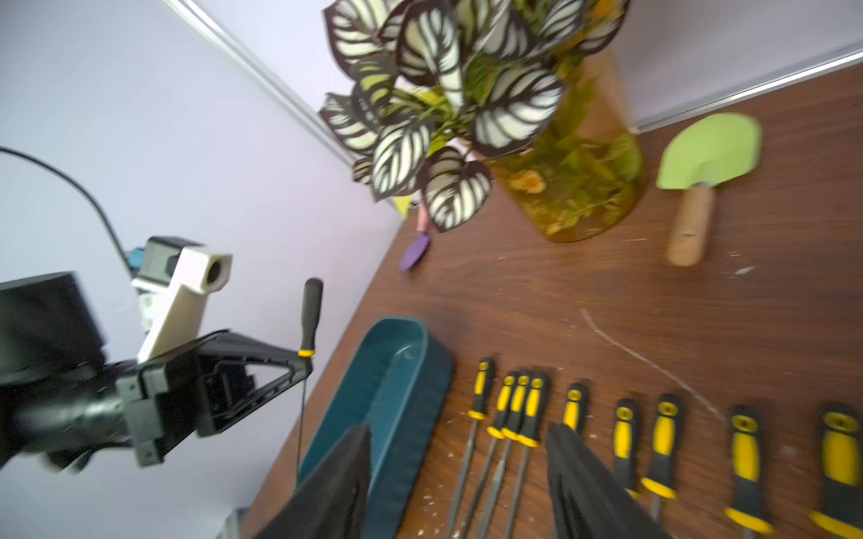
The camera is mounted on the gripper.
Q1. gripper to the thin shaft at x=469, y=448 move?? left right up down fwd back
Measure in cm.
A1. 2.3 right, 21.5 down, 15.0 forward

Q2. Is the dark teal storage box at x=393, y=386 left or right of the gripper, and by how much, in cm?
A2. 8.2 left

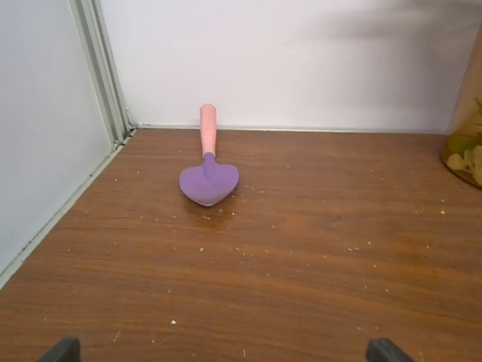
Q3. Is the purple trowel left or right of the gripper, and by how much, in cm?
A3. 1.2 left

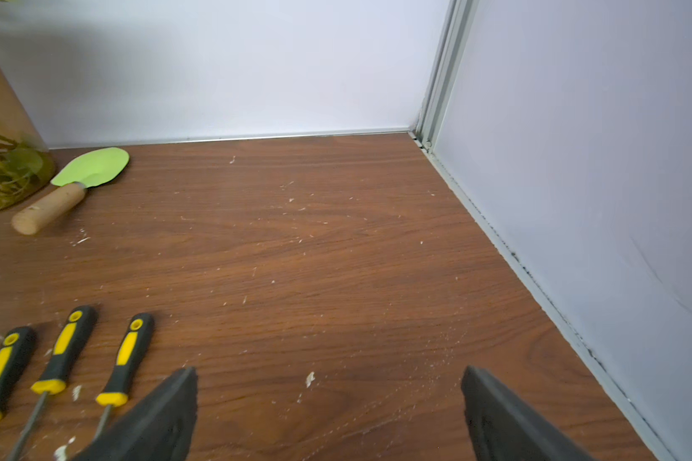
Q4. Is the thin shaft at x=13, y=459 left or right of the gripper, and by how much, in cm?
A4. 20.1 left

